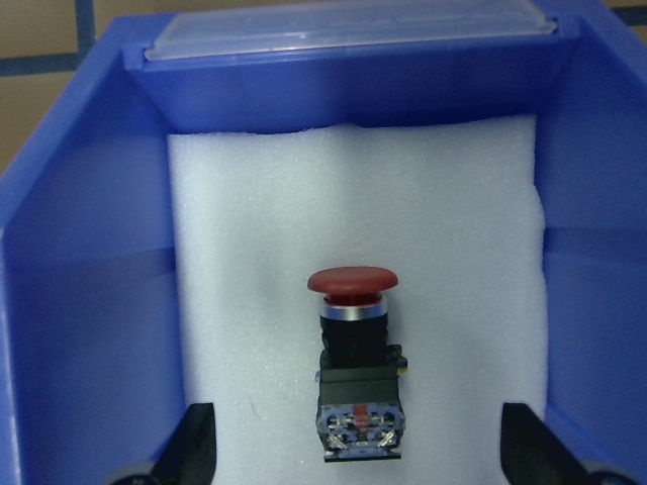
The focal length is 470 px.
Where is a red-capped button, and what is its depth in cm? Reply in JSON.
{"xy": [349, 285], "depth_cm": 18.5}
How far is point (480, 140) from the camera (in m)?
0.215
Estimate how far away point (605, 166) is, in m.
0.165
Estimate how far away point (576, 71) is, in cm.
17.7
